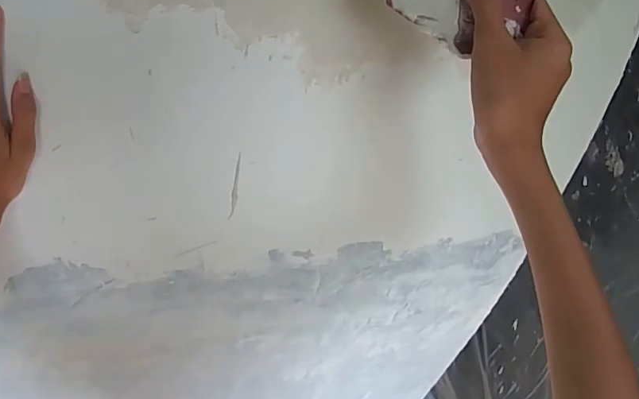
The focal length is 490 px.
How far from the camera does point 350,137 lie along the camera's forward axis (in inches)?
18.56

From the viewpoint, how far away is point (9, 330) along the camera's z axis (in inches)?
16.77

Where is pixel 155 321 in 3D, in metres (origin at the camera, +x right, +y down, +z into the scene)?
(-0.182, 0.134, 0.511)

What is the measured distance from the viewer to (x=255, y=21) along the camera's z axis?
0.37m

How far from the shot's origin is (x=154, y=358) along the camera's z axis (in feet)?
1.79

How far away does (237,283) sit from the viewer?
1.724 ft

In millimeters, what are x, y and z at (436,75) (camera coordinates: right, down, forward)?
(118, -125, 470)

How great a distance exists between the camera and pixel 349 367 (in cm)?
73.6

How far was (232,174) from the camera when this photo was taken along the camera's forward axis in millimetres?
442

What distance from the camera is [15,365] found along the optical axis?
18.02 inches

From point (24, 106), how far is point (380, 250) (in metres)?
0.42

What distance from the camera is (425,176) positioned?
0.54 m

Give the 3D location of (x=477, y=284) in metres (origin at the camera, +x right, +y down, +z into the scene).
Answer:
(0.245, 0.122, 0.716)
